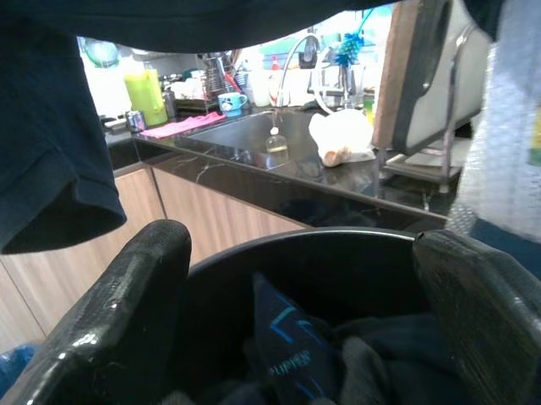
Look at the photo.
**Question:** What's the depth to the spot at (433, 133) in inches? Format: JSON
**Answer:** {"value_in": 21.6}

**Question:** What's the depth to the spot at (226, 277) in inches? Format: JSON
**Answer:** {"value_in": 13.2}

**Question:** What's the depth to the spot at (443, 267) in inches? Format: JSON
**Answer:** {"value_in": 3.4}

